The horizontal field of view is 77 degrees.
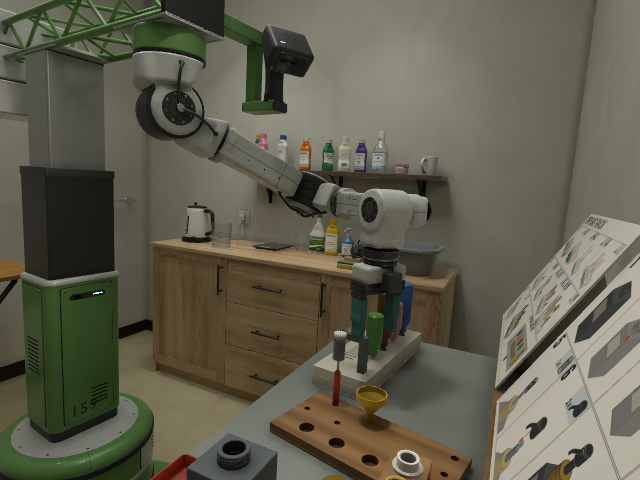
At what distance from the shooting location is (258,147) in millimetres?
908

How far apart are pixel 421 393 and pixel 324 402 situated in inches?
8.70

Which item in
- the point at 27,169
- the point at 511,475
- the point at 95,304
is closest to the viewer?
the point at 511,475

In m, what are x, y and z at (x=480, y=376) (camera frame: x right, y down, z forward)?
(0.368, 0.313, 0.923)

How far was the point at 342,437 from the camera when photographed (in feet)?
2.103

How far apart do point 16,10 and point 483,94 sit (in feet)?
8.210

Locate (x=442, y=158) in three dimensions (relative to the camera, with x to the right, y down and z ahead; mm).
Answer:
(637, -424, 2093)

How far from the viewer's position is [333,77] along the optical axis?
7.583ft

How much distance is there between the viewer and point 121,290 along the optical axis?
9.700 feet

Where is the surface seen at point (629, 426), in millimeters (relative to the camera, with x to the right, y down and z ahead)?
(211, 127, 274)

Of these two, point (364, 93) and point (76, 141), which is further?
point (364, 93)

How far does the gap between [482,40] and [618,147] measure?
1.185 meters

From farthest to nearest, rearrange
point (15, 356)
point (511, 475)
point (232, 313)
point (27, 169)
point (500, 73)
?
point (15, 356)
point (232, 313)
point (500, 73)
point (27, 169)
point (511, 475)

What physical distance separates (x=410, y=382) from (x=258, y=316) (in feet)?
4.416

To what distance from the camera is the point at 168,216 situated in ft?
9.776

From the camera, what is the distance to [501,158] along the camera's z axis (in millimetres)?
1973

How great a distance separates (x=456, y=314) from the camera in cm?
214.0

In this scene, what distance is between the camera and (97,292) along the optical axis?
109.1cm

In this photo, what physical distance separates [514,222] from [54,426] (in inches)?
77.73

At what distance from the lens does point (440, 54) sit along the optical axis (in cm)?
204.8

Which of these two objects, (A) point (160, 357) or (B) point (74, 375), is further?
(A) point (160, 357)

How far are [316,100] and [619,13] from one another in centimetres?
148.3

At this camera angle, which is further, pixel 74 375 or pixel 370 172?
pixel 370 172
